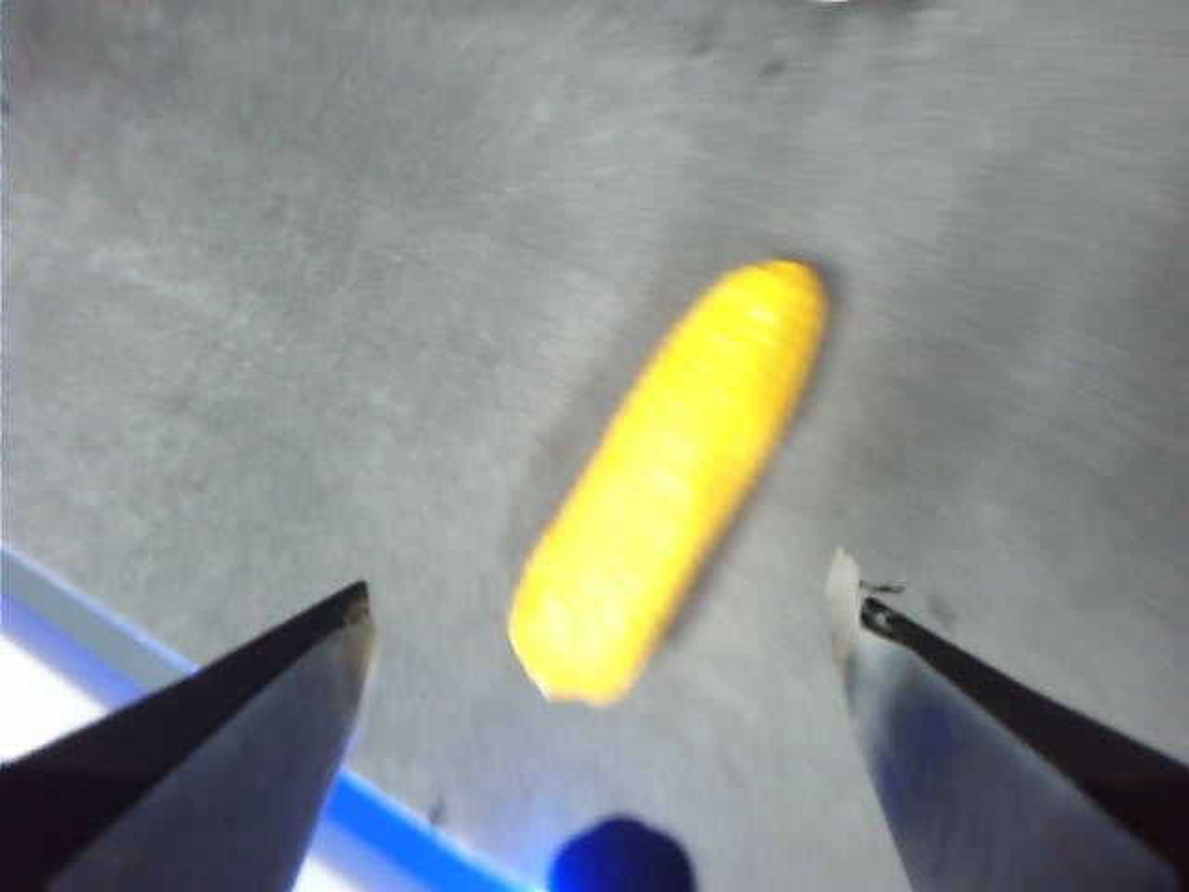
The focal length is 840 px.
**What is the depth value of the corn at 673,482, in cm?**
22.4 centimetres

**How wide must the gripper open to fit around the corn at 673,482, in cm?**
4.3 centimetres

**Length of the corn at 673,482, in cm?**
13.8 centimetres

